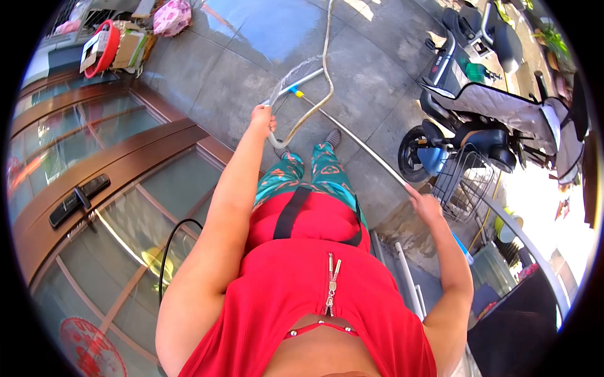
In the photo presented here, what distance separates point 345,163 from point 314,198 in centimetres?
95.6

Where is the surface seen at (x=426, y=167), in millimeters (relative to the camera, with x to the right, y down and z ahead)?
(693, -58, 921)

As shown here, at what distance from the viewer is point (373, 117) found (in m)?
1.190

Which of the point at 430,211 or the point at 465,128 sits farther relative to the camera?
the point at 465,128

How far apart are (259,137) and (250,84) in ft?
3.034

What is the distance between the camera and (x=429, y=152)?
2.981 feet

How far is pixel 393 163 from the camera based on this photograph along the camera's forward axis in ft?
4.244

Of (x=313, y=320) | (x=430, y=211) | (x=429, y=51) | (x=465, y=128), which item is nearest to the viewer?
(x=313, y=320)

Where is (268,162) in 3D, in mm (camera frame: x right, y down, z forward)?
(-235, -109, 1303)

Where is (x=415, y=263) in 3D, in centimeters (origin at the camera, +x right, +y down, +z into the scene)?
(124.5, 94.3, 171.4)

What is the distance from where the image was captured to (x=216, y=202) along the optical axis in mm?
326

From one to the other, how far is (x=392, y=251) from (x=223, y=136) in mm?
1739

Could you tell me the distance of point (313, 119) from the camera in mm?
1179

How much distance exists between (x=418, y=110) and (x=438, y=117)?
1.096ft

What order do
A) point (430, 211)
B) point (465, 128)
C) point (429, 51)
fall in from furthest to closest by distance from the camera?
point (429, 51)
point (465, 128)
point (430, 211)

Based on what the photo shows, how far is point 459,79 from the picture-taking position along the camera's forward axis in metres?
0.721

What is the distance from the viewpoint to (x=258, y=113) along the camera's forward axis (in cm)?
48.9

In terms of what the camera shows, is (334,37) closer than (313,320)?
No

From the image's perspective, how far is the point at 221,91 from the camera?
120.6 centimetres

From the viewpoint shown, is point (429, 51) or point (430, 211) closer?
point (430, 211)

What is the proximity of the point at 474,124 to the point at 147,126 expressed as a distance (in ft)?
6.132

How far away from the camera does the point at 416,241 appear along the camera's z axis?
165.1 centimetres

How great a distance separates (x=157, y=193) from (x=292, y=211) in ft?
4.856
